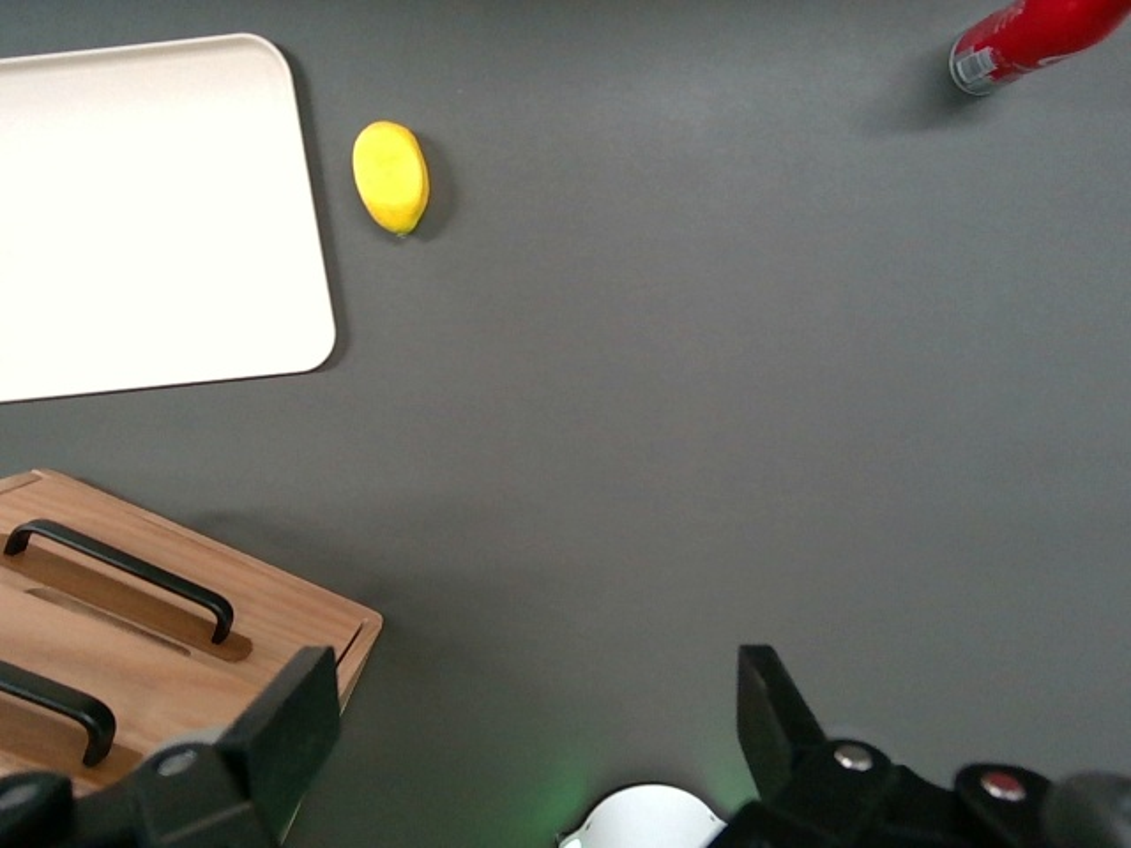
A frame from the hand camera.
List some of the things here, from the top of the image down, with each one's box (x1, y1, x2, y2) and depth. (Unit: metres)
1. red bottle: [949, 0, 1131, 95], 0.457 m
2. white tray: [0, 34, 336, 403], 0.570 m
3. yellow lemon: [352, 120, 429, 235], 0.529 m
4. wooden drawer box: [0, 472, 382, 793], 0.469 m

